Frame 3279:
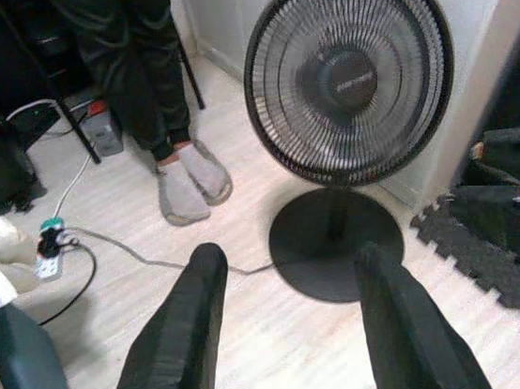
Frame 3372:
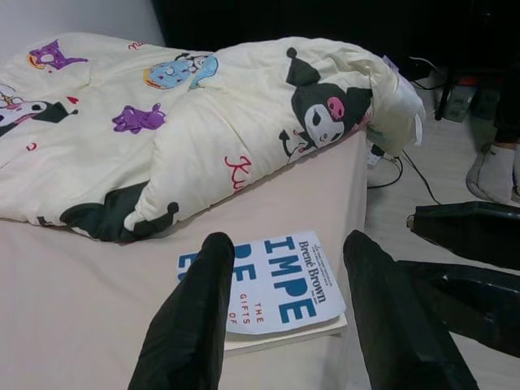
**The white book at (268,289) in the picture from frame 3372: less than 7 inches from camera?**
No.

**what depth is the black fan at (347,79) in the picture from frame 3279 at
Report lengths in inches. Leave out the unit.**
22.3

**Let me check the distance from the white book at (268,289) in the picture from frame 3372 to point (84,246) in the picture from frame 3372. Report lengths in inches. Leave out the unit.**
11.1

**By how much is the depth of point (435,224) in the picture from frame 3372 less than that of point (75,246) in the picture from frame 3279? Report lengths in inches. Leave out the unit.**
33.2

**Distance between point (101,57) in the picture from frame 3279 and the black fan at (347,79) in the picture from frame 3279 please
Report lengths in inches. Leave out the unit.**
21.6

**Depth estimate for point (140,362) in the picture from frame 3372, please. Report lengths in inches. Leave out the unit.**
2.5

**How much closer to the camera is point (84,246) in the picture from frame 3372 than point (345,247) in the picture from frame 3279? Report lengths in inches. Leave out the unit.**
16.1

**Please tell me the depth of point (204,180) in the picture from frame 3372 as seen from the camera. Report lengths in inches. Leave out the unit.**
18.4

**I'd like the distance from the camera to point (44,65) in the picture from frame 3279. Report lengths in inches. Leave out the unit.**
41.3

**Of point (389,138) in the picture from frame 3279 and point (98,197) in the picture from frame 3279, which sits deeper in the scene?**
point (98,197) in the picture from frame 3279

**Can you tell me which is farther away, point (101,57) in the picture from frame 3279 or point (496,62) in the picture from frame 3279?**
point (101,57) in the picture from frame 3279

